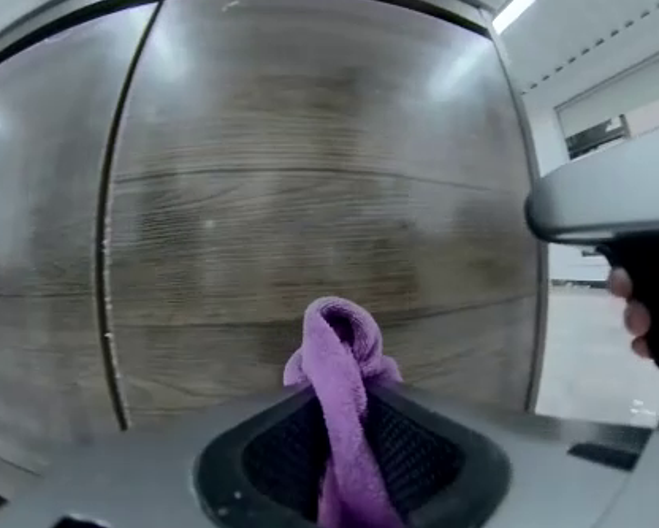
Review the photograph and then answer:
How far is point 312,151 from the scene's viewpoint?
15.7cm

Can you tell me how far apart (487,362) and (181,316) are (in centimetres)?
24.4

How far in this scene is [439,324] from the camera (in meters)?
0.17

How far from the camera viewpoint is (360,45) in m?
0.17

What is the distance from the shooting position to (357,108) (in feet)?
0.53

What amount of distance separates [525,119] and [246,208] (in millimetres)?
300

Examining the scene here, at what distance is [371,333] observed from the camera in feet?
0.34

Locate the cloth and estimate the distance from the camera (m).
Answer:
(350, 446), 0.083 m

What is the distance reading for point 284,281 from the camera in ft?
0.50

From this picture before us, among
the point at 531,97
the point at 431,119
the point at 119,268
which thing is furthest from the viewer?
the point at 531,97

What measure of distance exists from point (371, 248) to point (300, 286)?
5.5cm

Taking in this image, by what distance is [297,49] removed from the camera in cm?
15.5

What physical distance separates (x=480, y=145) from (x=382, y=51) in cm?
12.2

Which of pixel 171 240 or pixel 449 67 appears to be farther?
pixel 449 67

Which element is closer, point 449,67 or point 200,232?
point 200,232

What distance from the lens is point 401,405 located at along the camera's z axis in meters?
0.08

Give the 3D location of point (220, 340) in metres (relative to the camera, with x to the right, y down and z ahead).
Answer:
(-0.070, 0.049, 0.144)

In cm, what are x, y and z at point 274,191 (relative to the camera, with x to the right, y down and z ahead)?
(-3.6, -4.8, 15.2)
